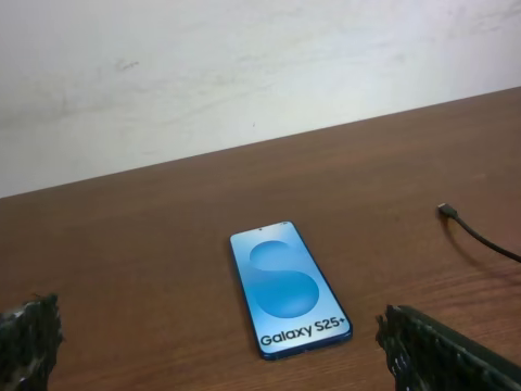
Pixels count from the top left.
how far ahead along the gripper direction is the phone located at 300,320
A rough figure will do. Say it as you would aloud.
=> Fourteen centimetres.
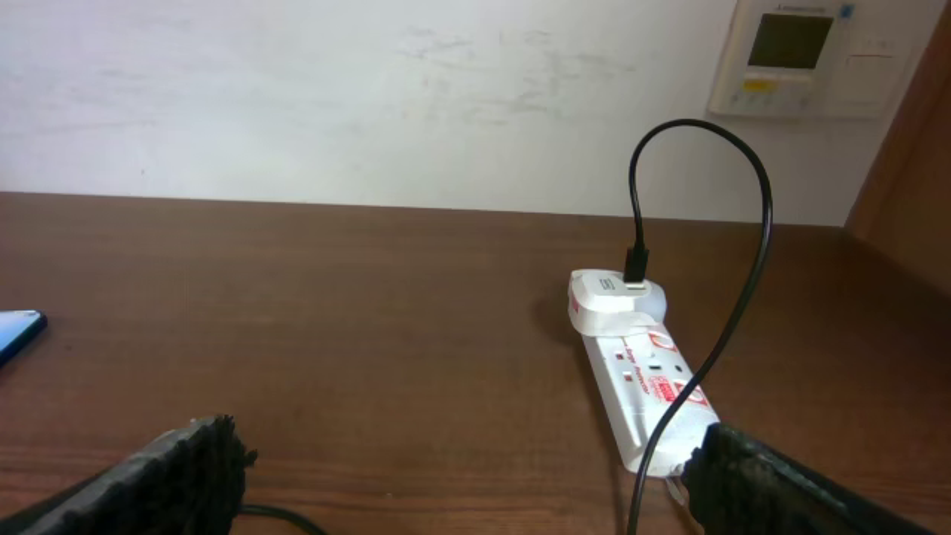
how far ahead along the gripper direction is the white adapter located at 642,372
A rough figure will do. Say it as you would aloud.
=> Twenty centimetres.
